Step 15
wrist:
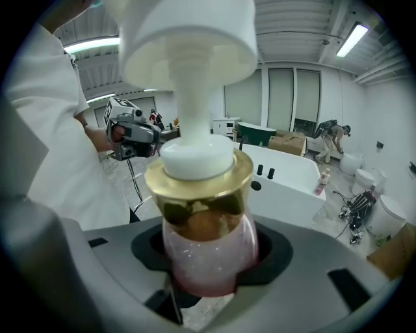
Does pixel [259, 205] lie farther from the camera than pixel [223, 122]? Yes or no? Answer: No.
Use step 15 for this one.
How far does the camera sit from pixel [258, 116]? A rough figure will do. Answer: 10 feet.
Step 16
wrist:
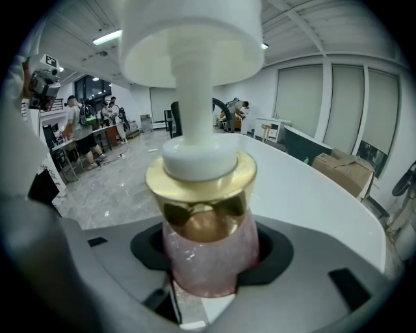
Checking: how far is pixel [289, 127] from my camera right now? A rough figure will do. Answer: 7 feet.
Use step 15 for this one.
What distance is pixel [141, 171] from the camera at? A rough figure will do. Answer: 7 feet.
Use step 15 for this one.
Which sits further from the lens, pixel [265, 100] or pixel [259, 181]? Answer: Pixel [265, 100].
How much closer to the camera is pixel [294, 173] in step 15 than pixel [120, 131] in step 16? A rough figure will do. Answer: 7 feet.
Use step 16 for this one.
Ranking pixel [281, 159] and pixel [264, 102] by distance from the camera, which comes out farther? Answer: Pixel [264, 102].
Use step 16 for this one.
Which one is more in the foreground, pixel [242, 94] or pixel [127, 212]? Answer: Pixel [127, 212].
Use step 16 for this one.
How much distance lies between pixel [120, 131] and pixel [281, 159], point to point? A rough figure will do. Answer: 15 feet.
